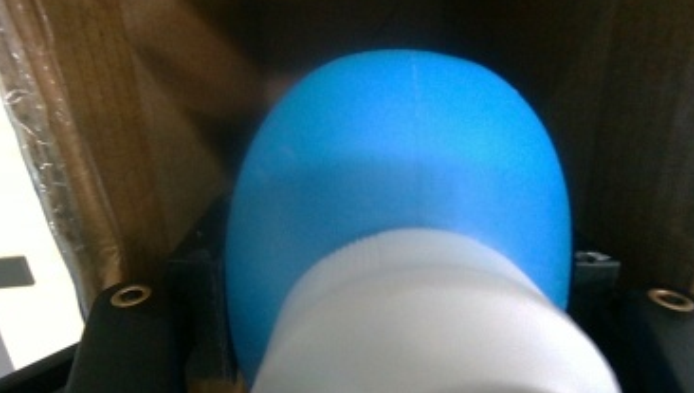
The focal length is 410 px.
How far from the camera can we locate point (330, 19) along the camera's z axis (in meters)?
0.198

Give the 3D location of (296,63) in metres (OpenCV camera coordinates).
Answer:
(-0.025, -0.065, 0.203)

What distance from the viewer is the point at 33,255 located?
0.256 meters

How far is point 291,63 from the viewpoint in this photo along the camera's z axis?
0.203 meters

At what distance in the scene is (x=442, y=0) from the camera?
196 millimetres

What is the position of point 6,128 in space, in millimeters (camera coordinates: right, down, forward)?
(-198, -40, 229)

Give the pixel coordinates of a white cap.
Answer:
[433, 346]

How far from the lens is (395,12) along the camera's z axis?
198mm

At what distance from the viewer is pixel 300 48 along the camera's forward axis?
201 millimetres

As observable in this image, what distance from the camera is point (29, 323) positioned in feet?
0.893

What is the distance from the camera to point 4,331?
0.275 m
